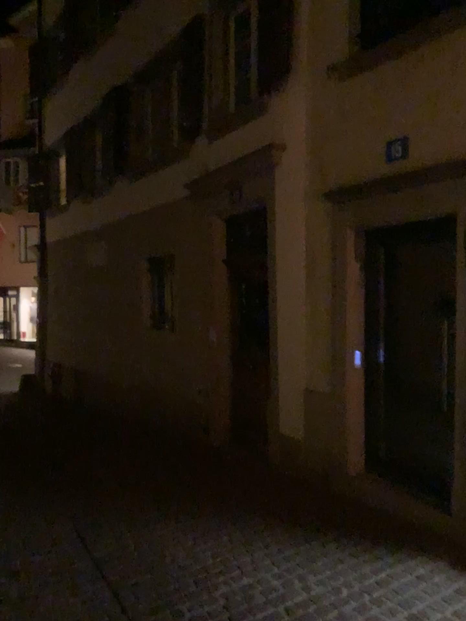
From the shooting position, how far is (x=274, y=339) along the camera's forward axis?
15.7 ft

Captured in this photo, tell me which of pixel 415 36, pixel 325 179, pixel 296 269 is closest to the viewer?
pixel 415 36

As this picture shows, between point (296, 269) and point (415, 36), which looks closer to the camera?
point (415, 36)

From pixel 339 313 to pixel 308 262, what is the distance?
1.66 feet

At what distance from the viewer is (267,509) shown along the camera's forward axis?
3.95 metres

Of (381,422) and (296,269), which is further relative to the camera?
(296,269)

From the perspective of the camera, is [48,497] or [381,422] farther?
[48,497]

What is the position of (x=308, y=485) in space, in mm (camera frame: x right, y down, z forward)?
(643, 1531, 4398)

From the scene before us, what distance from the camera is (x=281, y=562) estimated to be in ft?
10.4

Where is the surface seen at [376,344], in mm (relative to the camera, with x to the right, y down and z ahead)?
(1113, 315, 4027)

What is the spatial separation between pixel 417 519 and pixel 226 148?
11.3ft

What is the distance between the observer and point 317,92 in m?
4.25

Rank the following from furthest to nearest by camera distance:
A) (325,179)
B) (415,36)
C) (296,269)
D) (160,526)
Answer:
(296,269) > (325,179) > (160,526) > (415,36)

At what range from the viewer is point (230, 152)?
15.8ft

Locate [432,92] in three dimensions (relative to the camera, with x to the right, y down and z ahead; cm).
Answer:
(131, -139, 342)

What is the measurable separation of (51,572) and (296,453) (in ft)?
7.26

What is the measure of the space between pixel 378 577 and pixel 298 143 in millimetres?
3340

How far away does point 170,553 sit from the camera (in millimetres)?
3387

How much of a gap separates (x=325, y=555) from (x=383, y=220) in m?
2.30

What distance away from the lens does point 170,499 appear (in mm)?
4359

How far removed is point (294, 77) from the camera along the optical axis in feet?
14.4

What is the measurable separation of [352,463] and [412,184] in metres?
2.20

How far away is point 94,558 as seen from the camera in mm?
3408
